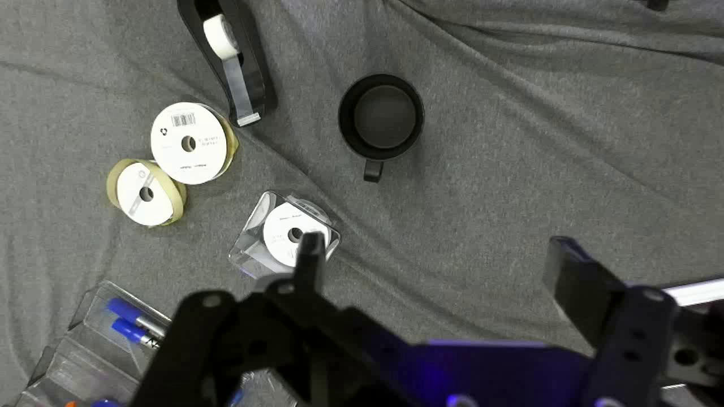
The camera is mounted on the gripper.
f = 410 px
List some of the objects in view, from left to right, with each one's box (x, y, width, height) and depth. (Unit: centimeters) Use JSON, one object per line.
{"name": "clear plastic case", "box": [16, 337, 122, 70], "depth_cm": 59.6}
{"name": "clear plastic case", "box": [67, 281, 103, 99], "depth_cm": 59.5}
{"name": "blue marker", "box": [106, 298, 60, 41], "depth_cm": 58.2}
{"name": "white ribbon spool", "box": [106, 159, 81, 68], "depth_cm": 53.6}
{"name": "blue marker", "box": [111, 318, 50, 31], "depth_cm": 57.5}
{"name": "white ribbon spool", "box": [150, 102, 89, 83], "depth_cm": 51.7}
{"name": "black tape dispenser", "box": [178, 0, 98, 127], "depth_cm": 43.7}
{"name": "clear plastic case", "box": [229, 190, 112, 88], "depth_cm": 51.7}
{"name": "white ribbon spool", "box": [263, 202, 67, 65], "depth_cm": 50.5}
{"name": "black mug", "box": [338, 74, 86, 108], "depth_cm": 47.2}
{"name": "white strip", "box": [663, 278, 61, 28], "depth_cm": 44.8}

